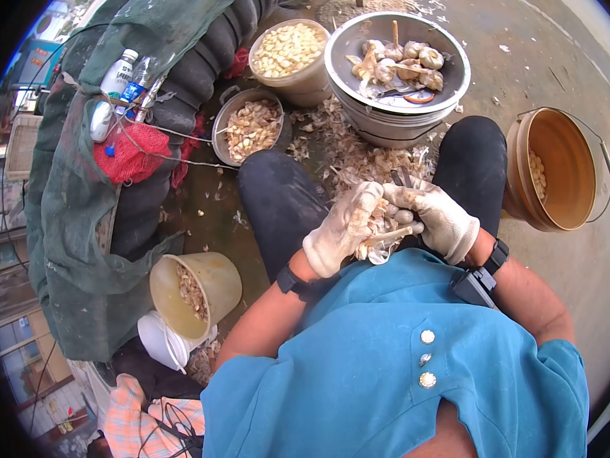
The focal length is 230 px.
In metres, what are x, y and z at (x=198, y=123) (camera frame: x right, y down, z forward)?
(-0.498, -0.480, 0.919)

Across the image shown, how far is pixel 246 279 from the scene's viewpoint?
93.5cm

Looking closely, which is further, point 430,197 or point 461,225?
point 430,197

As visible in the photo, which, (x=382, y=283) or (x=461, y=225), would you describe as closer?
(x=461, y=225)

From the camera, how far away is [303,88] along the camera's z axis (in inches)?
24.57

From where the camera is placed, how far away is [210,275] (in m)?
0.77

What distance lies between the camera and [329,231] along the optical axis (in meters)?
0.28

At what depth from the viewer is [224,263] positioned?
893 millimetres

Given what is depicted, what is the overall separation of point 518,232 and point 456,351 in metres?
0.81

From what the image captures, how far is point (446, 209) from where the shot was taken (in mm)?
240

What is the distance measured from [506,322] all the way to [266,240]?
1.267 feet

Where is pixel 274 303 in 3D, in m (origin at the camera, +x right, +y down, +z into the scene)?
(-0.042, 0.098, 0.299)

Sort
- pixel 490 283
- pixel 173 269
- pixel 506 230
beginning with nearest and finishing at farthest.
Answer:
pixel 490 283 < pixel 506 230 < pixel 173 269

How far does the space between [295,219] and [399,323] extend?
24.6 cm

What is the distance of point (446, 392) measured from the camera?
0.394 feet

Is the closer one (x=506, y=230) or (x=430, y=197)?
(x=430, y=197)

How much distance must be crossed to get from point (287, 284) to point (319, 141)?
63.7cm

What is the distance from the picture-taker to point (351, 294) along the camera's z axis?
1.004ft

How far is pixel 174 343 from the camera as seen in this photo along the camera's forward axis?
0.73m

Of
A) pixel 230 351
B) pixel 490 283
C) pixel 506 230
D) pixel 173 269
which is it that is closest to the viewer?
pixel 490 283

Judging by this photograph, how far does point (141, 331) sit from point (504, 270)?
1.20m

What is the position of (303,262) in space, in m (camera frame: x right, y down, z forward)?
(-0.002, 0.042, 0.296)

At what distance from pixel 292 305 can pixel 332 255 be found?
0.09 m
